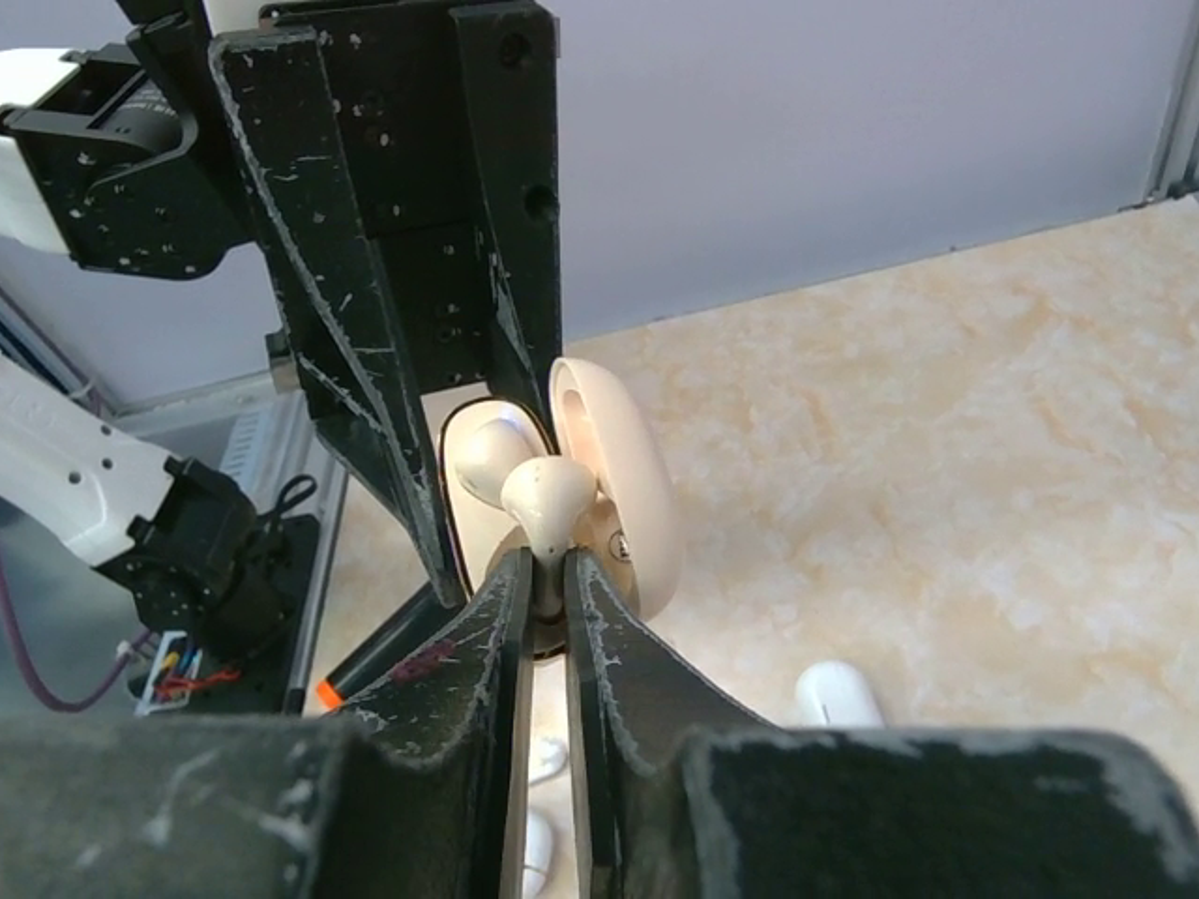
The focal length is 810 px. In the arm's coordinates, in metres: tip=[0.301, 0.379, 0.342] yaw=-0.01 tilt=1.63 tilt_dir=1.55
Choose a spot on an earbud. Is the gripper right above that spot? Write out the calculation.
Earbud: pixel (493, 450)
Going straight down, the gripper lands: below the picture
Offset right in the picture ≈ -0.008 m
Offset up in the picture ≈ 0.018 m
Picture right, in the arm's axes = (cos(yaw), sin(yaw)) = (cos(-0.01), sin(-0.01)) = (1.000, -0.010)
Picture up, in the arm's axes = (-sin(yaw), cos(yaw)) = (0.010, 1.000)
Move = offset right × picture right + offset up × picture up = -0.008 × (1.000, -0.010) + 0.018 × (0.010, 1.000) = (-0.008, 0.018) m
Target = tip + move = (0.301, 0.379) + (-0.008, 0.018) = (0.293, 0.397) m
Length of the move = √((-0.008)² + 0.018²) = 0.01970 m
Lined up (within 0.02 m)? 0.01970 < 0.02, so yes
